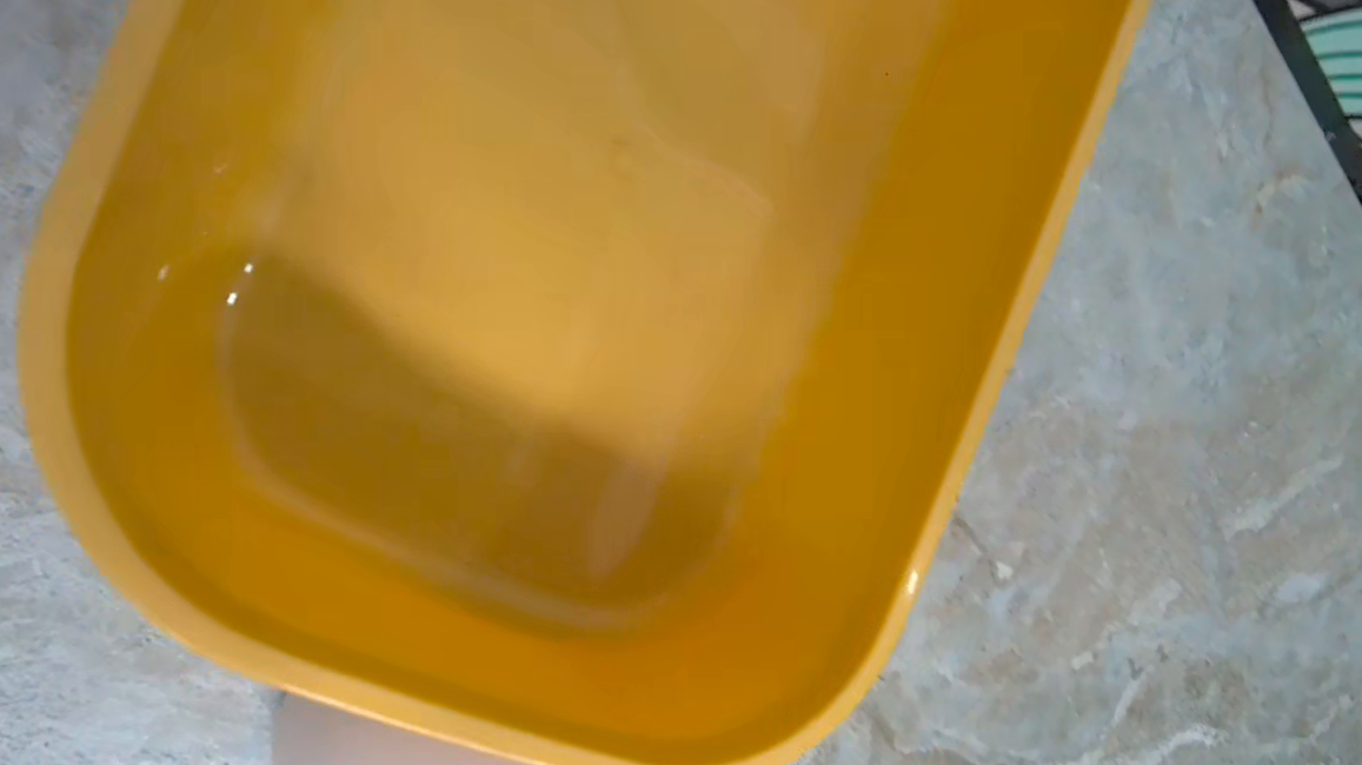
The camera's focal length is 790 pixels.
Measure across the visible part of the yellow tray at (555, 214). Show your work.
Real size ≈ 16.5 cm
Opposite edges: (133, 1), (1017, 338)
Size in the image = sqrt((1017 - 133)^2 + (338 - 1)^2) = 946 px
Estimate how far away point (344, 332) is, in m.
0.18
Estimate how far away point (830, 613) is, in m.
0.18
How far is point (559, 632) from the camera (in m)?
0.20
